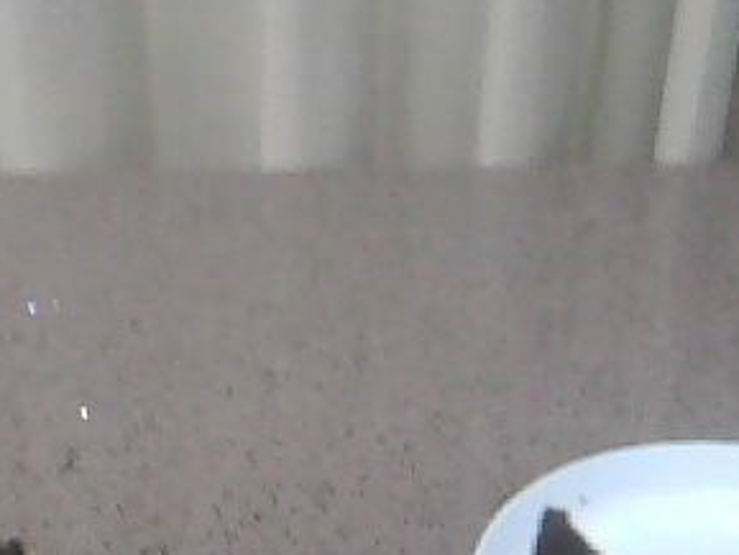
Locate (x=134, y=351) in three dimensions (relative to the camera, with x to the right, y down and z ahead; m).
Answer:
(-0.106, 0.033, 0.557)

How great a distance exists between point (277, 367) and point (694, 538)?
0.192 m

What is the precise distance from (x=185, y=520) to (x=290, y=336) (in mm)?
140

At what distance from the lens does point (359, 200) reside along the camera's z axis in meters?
0.717

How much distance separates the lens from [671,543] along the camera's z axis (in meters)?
0.443

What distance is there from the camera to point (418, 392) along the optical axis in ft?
1.739

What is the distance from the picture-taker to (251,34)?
2.408 feet

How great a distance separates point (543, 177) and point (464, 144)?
0.184 feet

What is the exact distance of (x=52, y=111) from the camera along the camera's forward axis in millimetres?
739

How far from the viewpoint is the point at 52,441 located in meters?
0.492

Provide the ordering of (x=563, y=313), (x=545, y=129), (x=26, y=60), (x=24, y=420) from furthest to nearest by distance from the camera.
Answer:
(x=545, y=129) > (x=26, y=60) > (x=563, y=313) > (x=24, y=420)

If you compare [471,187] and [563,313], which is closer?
[563,313]

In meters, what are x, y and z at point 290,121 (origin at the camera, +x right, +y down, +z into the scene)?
(-0.047, -0.092, 0.747)

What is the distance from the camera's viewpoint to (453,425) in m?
0.509

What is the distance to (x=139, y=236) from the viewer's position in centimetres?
67.0

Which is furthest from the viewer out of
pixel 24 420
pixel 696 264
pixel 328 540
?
pixel 696 264

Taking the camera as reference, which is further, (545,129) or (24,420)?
(545,129)

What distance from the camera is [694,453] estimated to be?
0.463 metres

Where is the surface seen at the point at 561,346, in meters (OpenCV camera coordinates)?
(0.085, 0.031, 0.567)

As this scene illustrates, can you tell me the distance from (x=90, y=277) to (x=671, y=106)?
36.5 centimetres

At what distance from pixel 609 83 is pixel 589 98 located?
1.5cm

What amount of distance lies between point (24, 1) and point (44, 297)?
196mm

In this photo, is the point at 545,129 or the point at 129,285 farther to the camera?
the point at 545,129
